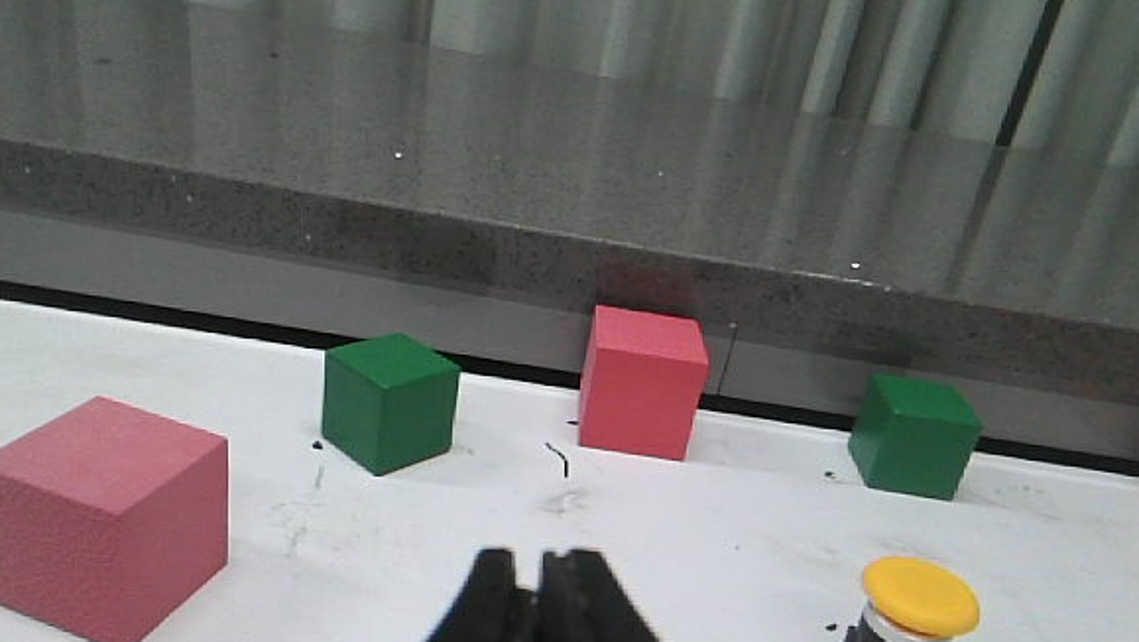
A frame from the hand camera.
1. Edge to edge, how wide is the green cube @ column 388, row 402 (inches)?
Approx. 2.5 inches.
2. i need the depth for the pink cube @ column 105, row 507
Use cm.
Approx. 31.7 centimeters.
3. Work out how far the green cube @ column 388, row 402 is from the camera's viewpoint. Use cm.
Approx. 44.9 centimeters.
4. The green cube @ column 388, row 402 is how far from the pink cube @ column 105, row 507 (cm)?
Approx. 15.3 centimeters.
